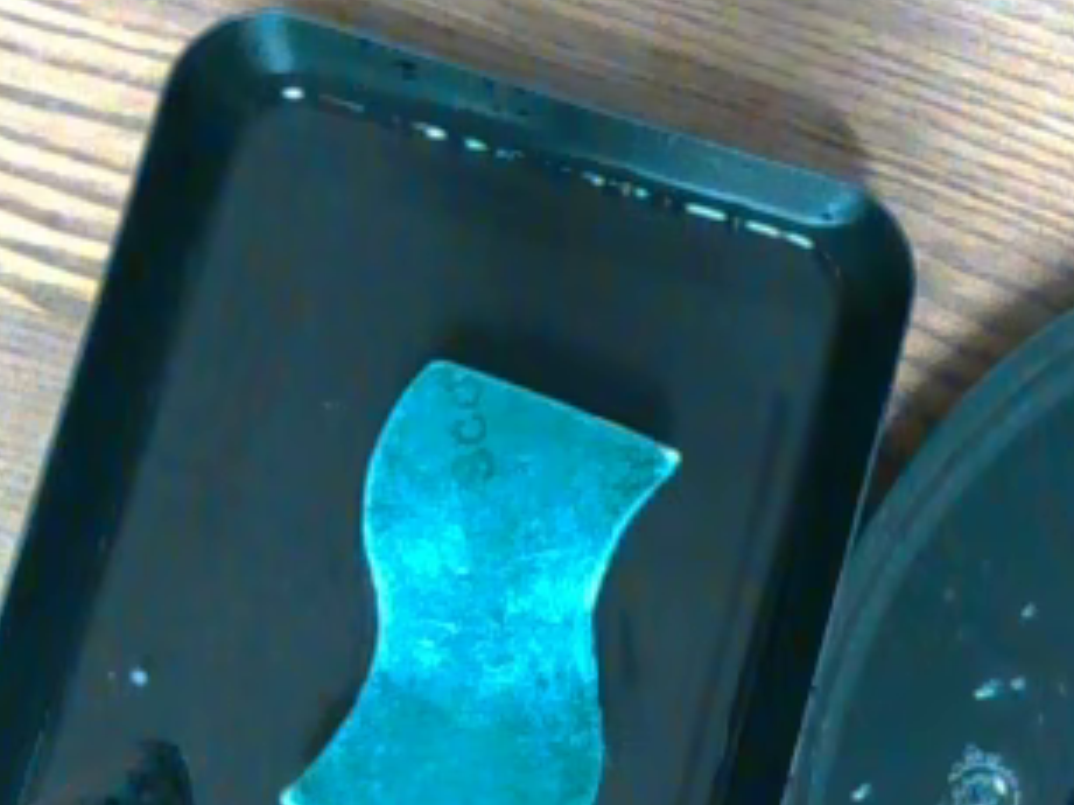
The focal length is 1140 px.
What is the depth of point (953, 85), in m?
0.333
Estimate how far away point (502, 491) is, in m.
0.279
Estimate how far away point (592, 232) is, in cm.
31.2
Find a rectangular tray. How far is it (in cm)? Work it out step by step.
Position in the image: (397, 215)
Edge pixels: (47, 466), (807, 696)
Apparent size = sqrt((807 - 47)**2 + (696 - 466)**2) = 794 px
Actual size ~ 19.6 cm
Distance = focal length * actual size / apparent size = 1140 * 19.6 / 794 = 28.1 cm
